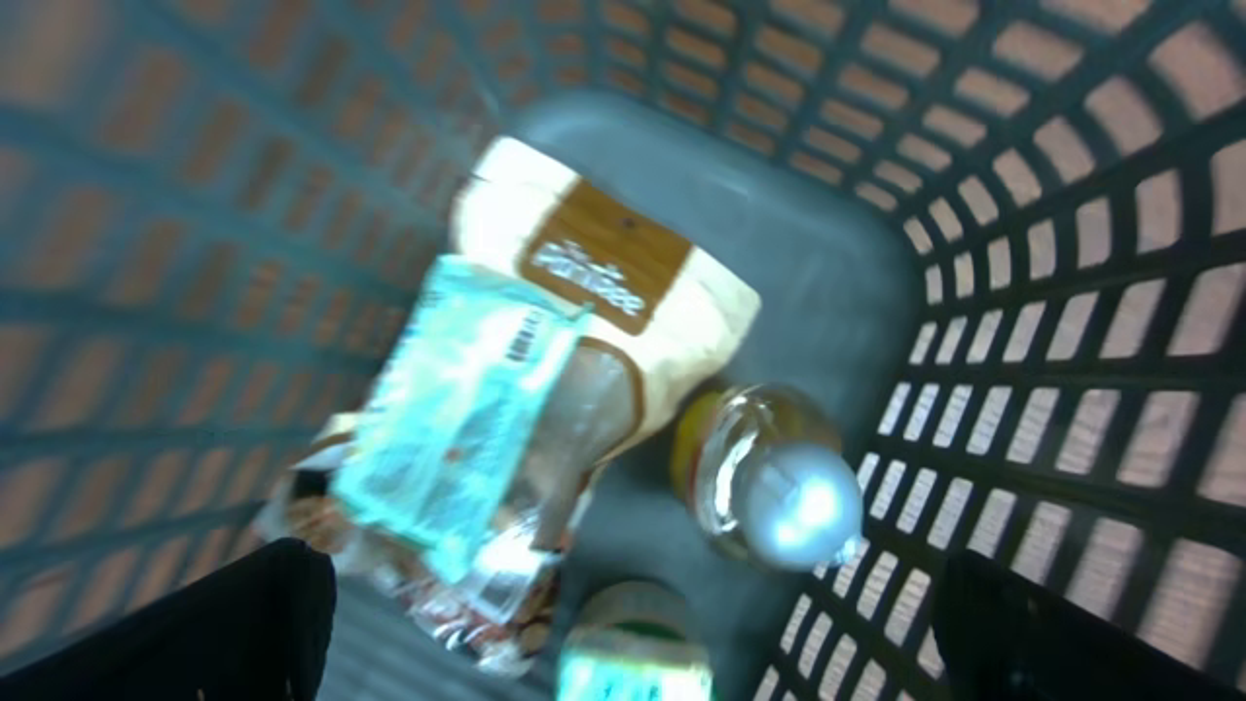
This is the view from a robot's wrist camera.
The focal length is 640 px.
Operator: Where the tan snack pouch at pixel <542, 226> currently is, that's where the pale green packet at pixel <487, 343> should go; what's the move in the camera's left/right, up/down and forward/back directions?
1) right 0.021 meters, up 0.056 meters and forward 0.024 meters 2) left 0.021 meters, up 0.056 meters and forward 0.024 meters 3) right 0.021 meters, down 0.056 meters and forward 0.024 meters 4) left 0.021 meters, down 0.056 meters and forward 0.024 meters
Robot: 1
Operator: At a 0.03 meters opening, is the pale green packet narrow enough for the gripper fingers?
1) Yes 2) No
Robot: 2
